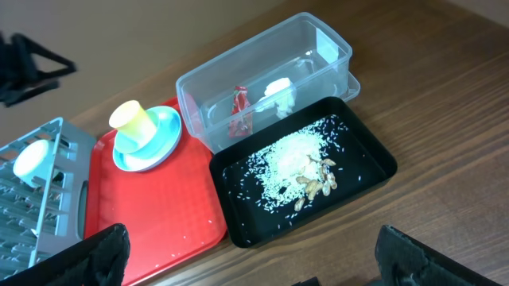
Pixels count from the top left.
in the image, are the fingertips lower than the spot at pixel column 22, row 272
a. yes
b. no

b

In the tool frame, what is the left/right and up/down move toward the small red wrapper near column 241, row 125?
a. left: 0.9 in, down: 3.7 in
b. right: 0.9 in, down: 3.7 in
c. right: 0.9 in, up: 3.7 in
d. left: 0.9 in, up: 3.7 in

a

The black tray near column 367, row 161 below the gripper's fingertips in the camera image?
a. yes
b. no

b

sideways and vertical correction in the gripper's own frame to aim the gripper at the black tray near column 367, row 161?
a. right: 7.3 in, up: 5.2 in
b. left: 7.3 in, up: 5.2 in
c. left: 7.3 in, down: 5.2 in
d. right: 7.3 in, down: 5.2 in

d

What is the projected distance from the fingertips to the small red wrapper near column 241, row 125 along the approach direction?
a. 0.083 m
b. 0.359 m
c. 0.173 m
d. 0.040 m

b

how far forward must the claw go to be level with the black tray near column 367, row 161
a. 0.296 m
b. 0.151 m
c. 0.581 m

a

